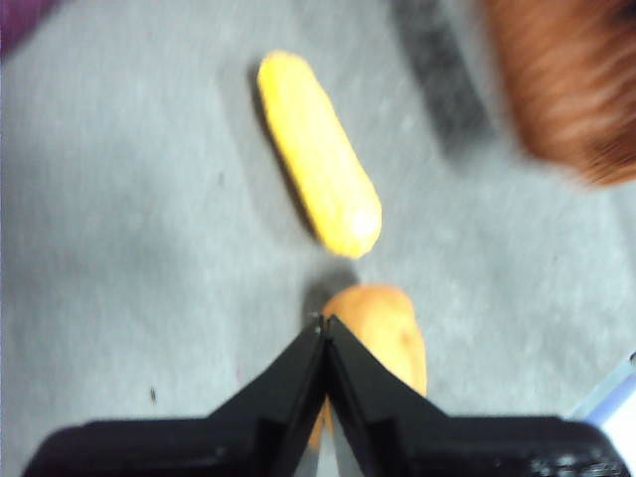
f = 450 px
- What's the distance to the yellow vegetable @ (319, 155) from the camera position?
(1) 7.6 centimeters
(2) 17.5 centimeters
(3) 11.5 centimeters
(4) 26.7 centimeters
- 4
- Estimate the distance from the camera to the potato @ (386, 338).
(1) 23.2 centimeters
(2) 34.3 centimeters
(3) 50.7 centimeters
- 1
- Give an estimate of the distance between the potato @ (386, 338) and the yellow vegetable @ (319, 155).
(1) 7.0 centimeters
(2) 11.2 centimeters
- 2
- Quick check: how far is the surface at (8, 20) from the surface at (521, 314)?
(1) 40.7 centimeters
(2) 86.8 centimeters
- 1
